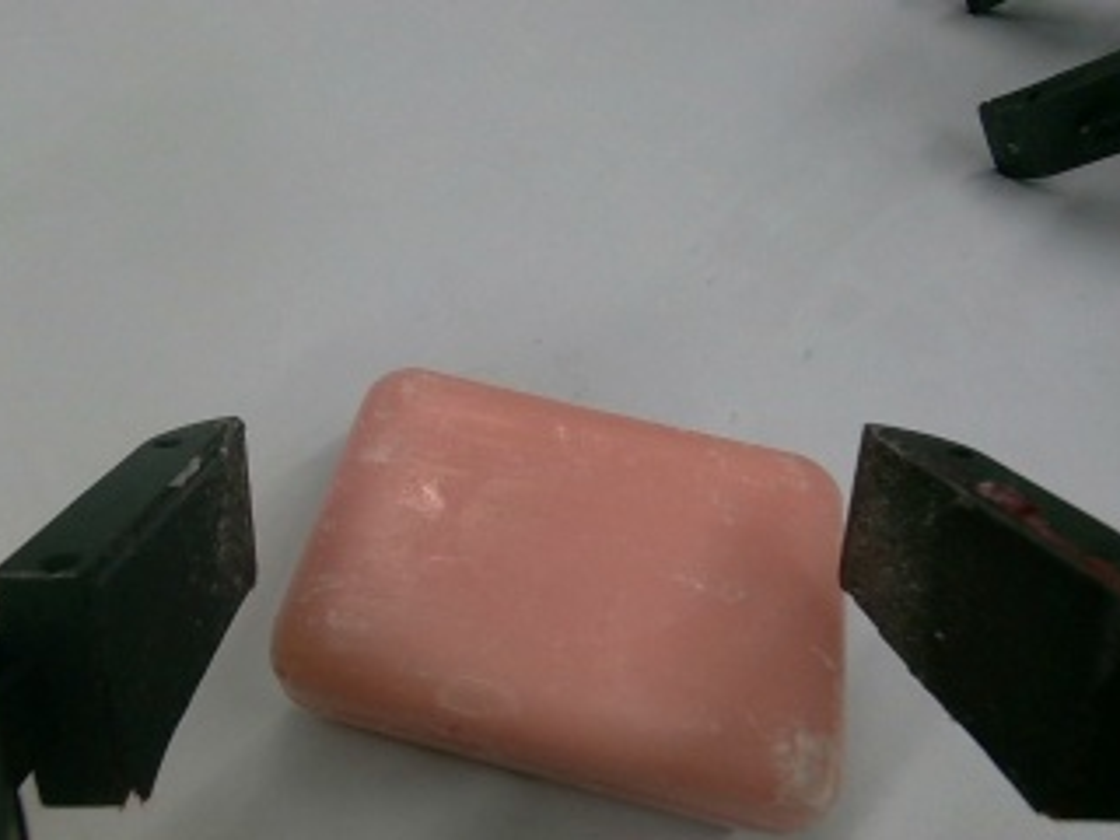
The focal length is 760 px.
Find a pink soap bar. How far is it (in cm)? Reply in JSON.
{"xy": [561, 617], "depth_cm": 10.0}
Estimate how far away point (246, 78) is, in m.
0.207
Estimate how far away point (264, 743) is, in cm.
11.8
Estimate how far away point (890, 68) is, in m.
0.222
